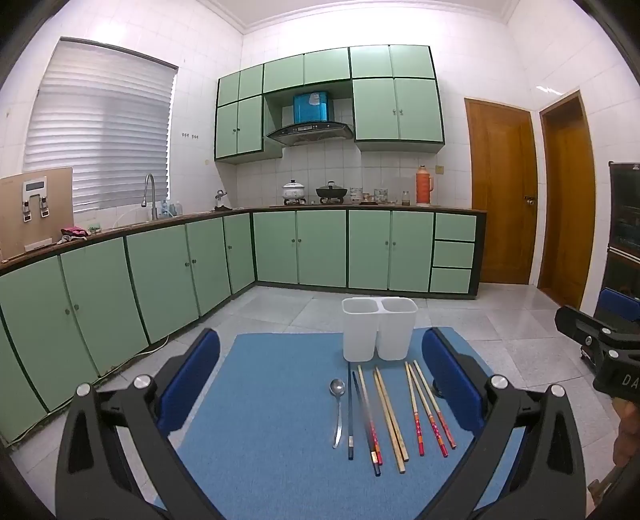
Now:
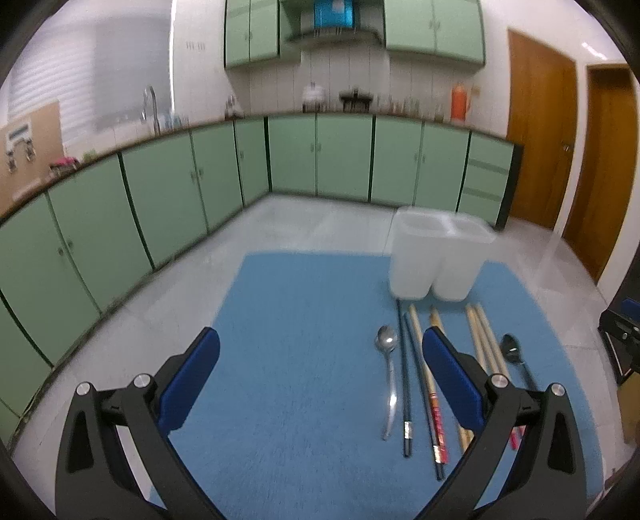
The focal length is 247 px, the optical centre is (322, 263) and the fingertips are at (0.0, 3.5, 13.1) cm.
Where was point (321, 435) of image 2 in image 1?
[289, 444]
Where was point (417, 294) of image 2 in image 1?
[364, 357]
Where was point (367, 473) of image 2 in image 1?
[321, 468]
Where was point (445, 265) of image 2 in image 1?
[381, 334]
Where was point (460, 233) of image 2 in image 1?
[389, 308]
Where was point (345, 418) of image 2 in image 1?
[306, 434]
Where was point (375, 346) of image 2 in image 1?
[329, 391]
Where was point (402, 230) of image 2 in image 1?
[345, 311]
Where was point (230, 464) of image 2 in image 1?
[225, 463]
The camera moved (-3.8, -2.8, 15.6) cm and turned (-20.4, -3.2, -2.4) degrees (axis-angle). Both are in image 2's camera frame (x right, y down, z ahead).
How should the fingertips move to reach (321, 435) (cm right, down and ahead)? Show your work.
Match in image 1: (289, 444)
Lens distortion: too large to triangulate
Depth ≈ 20.4 cm
Right of the camera ≈ -0.1 cm
Down from the camera ≈ 17.3 cm
Offset = (right, down, depth) − fingertips = (-0.1, 17.3, 20.4) − (0.0, 3.5, 13.1) = (-0.1, 13.8, 7.3) cm
Would the fingertips close on that exact spot? no
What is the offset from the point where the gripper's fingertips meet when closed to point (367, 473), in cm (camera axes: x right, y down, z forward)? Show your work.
Match in image 1: (321, 468)
Lens distortion: significant, but it mostly cancels in the depth
With the camera's turn undone = (321, 468) rotated by (20.4, 3.2, 2.4) degrees = (328, 350)
Parallax in y = 350 − 473 = -123 px
Pixels from centre = 350 − 263 = 87 px
Depth = (focal length × move down − pixels from centre × move ahead) ÷ parallax = (247 × (-2.8) − 87 × 15.6) ÷ (-123) = (-691.6 − 1357.2) ÷ (-123) = -2048.8 ÷ (-123) = 16.7 cm
Right of the camera ≈ 4.3 cm
Down from the camera ≈ 19.8 cm
Offset = (right, down, depth) − fingertips = (4.3, 19.8, 16.7) − (0.0, 3.5, 13.1) = (4.3, 16.3, 3.6) cm
Would the fingertips close on that exact spot? no
